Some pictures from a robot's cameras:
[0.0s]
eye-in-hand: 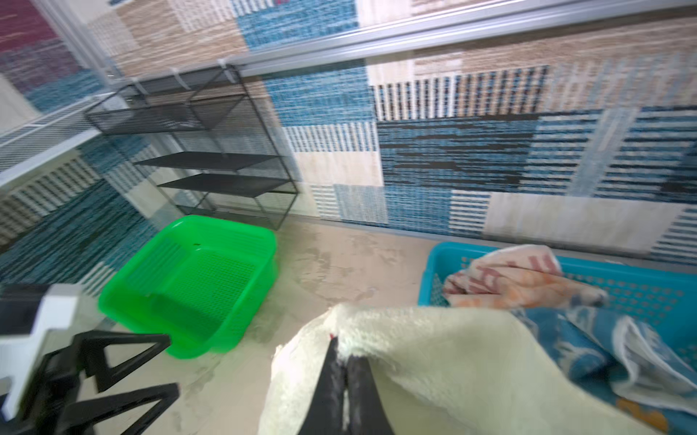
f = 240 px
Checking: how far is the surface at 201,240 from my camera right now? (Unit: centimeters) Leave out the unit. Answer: 69.1
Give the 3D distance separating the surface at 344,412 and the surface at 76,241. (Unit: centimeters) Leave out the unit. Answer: 81.4
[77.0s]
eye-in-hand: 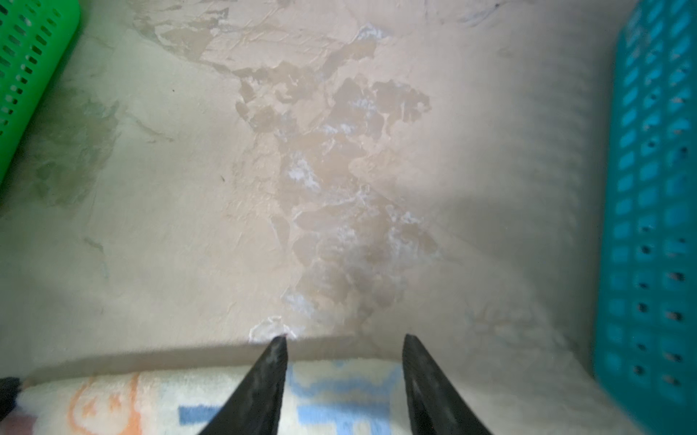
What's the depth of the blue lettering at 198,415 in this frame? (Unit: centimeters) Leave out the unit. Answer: 12.8
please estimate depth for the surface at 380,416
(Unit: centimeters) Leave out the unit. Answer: 12.2
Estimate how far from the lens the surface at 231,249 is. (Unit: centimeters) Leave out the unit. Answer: 14.9
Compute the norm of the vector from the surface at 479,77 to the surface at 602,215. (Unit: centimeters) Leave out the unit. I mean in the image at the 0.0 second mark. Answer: 31.6
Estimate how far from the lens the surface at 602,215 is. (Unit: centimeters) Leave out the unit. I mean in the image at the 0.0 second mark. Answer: 41.9
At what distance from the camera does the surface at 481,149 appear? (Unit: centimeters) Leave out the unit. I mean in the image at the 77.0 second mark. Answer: 14.4
